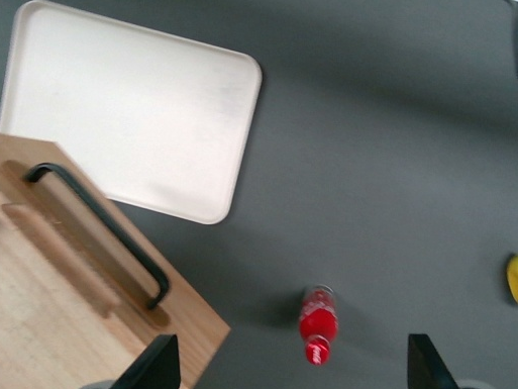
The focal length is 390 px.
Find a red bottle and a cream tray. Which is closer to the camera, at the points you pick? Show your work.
Red bottle: at (318, 323), depth ≈ 50.3 cm
Cream tray: at (133, 106), depth ≈ 60.7 cm
Comparison: 50.3 < 60.7
Closer to the camera: red bottle
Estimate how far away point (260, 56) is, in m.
0.596
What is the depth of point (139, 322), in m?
0.339
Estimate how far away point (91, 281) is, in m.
0.332
